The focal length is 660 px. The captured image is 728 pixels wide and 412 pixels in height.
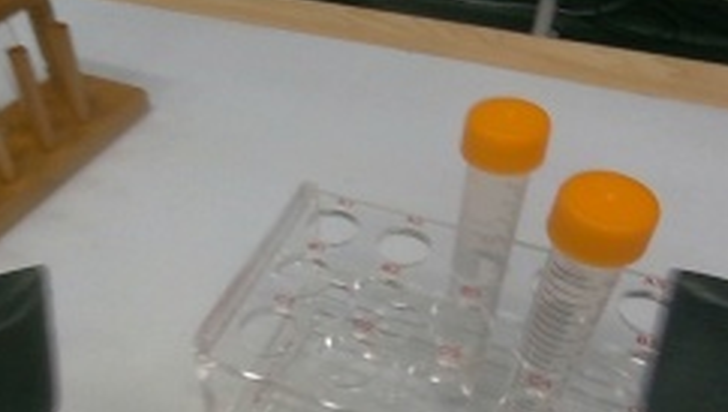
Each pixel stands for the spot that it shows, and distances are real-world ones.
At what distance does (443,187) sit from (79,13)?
0.340m

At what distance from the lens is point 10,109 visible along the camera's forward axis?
360 mm

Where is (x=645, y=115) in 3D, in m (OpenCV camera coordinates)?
(0.159, -0.050, 0.403)

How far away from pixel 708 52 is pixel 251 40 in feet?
5.332

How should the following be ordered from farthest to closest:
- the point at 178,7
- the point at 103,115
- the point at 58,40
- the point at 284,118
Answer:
the point at 178,7 > the point at 284,118 > the point at 103,115 > the point at 58,40

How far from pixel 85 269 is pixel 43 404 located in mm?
235

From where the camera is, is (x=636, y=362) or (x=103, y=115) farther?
(x=103, y=115)

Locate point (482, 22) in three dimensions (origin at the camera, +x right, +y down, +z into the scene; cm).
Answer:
(31.8, -50.2, 190.7)

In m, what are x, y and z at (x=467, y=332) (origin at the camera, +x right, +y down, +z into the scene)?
(0.028, 0.035, 0.184)

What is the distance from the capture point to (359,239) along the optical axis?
0.691 feet

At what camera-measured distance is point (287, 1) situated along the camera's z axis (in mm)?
570

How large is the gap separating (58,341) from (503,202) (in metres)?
0.190

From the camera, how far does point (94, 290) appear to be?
0.918ft

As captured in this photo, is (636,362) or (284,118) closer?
(636,362)

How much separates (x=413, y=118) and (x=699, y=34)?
173.0 centimetres

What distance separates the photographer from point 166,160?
14.06 inches

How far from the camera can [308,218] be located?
0.714 feet

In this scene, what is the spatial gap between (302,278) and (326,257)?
0.037ft

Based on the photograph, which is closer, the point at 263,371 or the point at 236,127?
the point at 263,371

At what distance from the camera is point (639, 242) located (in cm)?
14.4

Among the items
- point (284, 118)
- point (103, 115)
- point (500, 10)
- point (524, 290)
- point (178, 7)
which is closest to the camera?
point (524, 290)

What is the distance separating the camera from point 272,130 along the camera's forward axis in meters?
0.382

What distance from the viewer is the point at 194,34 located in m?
0.475
